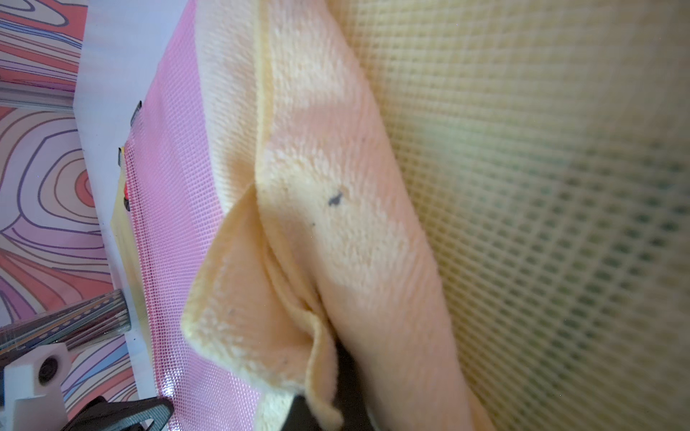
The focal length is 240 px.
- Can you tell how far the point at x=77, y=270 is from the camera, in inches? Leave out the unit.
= 21.1
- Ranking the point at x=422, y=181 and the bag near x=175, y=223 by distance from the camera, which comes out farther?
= bag near x=175, y=223
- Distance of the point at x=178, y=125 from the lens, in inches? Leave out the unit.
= 6.2
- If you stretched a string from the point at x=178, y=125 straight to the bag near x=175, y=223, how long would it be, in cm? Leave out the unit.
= 7.1
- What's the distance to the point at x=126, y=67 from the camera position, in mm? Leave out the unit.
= 249
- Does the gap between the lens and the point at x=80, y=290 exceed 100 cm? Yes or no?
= No.
